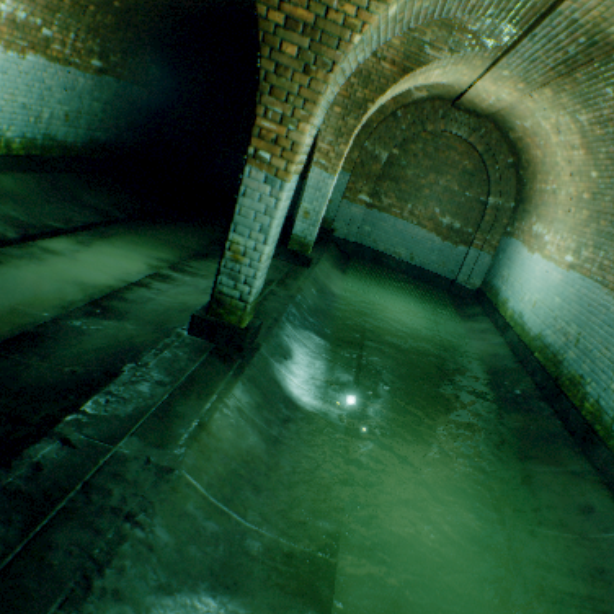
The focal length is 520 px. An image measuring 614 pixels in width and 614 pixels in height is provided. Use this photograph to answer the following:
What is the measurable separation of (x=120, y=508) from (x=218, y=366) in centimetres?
222

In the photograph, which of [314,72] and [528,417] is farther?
[528,417]

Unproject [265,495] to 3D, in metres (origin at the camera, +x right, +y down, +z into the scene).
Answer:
(-0.31, 1.48, 3.99)

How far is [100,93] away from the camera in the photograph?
38.7 feet

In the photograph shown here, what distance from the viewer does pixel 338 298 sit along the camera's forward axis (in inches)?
410

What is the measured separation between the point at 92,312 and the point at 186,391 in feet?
7.59

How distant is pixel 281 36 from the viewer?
4837 mm

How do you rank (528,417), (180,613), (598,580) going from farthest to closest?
(528,417) → (598,580) → (180,613)

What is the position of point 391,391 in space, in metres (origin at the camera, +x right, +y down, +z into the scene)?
(1.22, 1.22, 7.26)

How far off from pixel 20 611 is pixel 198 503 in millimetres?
1251

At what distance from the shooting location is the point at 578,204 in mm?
9270

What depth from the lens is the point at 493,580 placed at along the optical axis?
4023mm

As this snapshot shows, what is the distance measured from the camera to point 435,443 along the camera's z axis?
613cm

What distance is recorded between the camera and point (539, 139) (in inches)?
426

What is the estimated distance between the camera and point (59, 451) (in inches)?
134

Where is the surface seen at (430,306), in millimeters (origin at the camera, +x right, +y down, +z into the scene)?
(3229, 27, 13242)

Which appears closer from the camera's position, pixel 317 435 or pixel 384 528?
pixel 384 528

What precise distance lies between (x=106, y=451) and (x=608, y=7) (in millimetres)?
5575

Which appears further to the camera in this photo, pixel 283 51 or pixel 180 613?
pixel 283 51

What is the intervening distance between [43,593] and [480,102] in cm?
1176

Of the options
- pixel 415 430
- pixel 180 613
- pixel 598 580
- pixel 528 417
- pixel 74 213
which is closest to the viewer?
pixel 180 613

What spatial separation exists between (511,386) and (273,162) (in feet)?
18.1

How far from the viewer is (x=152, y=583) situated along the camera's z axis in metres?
2.79
